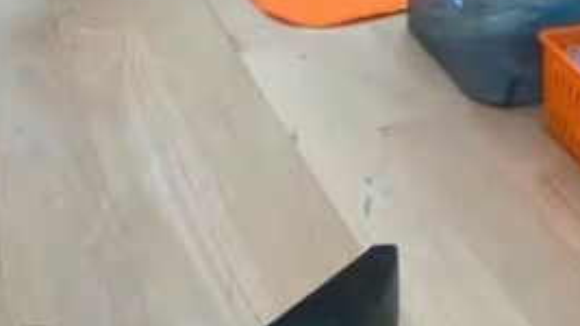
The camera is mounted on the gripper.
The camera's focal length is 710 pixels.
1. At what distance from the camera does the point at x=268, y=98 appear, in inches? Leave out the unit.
16.3
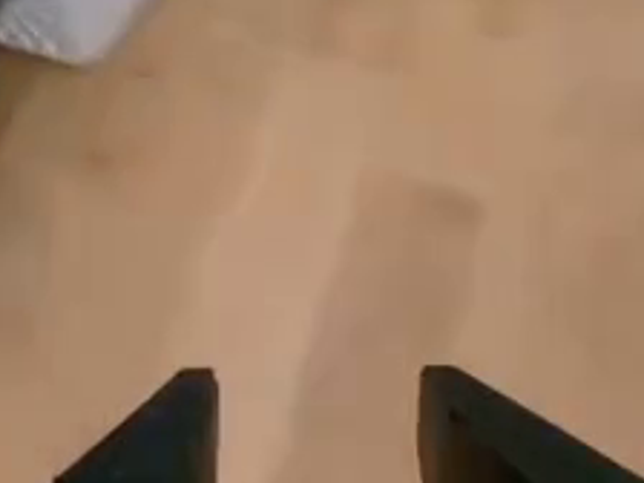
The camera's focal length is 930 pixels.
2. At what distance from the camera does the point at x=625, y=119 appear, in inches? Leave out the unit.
15.8
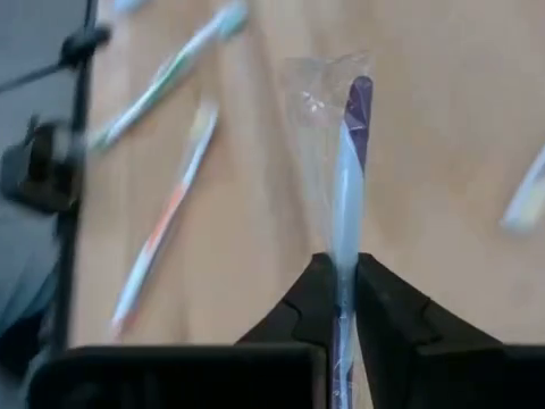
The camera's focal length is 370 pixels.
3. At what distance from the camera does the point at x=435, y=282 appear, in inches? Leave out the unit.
8.2
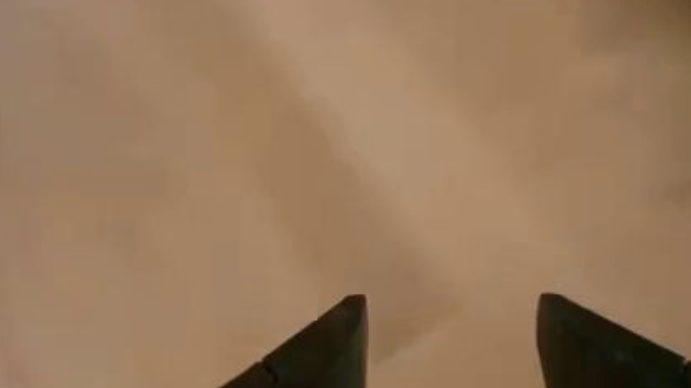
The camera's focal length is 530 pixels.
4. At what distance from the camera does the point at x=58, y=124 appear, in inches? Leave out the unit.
11.6
